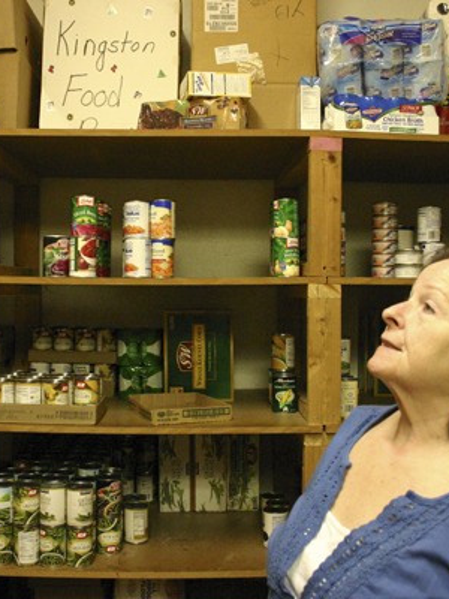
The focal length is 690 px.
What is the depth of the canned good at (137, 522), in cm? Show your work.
Edge pixels: (135, 493), (135, 545)
True size ~ 16.4 cm
Size in pixels = 545 - 493 = 52 px
Distance from the camera = focal length * true size / size in pixels = 690 * 16.4 / 52 = 217.6 cm
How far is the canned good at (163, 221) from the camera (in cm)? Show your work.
Edge pixels: (161, 198), (161, 240)
True size ~ 12.6 cm
Size in pixels = 240 - 198 = 42 px
Distance from the camera = focal length * true size / size in pixels = 690 * 12.6 / 42 = 207.0 cm
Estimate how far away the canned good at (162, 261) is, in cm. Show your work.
Edge pixels: (162, 239), (162, 279)
True size ~ 12.2 cm
Size in pixels = 279 - 239 = 40 px
Distance from the camera = focal length * true size / size in pixels = 690 * 12.2 / 40 = 210.4 cm
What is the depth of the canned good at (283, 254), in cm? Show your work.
Edge pixels: (285, 237), (285, 277)
True size ~ 12.3 cm
Size in pixels = 277 - 237 = 40 px
Distance from the camera = focal length * true size / size in pixels = 690 * 12.3 / 40 = 212.2 cm
